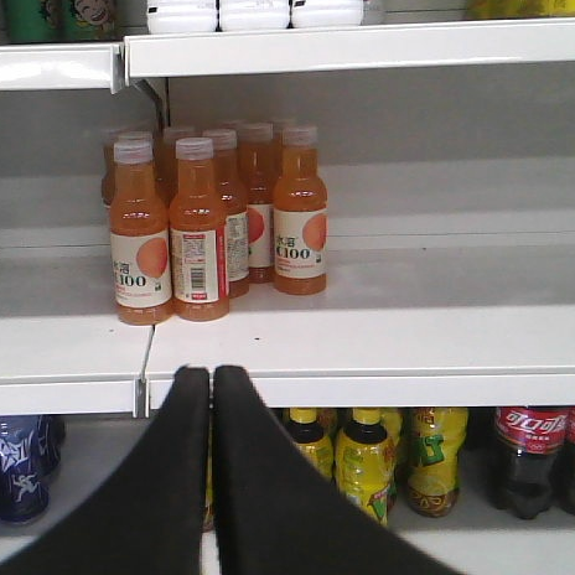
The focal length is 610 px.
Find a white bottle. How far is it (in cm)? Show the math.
Position in the image: (180, 5)
Opposite edges: (148, 6), (216, 6)
Span in the image = 216 − 148 = 68 px
Actual span ≈ 6.0 cm
Depth = focal length × actual span / span in the image = 610 × 6.0 / 68 = 53.8 cm
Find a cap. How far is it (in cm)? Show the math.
Position in the image: (191, 148)
Opposite edges: (176, 149), (212, 149)
Span in the image = 212 − 176 = 36 px
Actual span ≈ 3.7 cm
Depth = focal length × actual span / span in the image = 610 × 3.7 / 36 = 62.7 cm
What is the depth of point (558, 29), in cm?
44.8
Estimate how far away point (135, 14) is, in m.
0.768
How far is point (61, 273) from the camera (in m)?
0.836
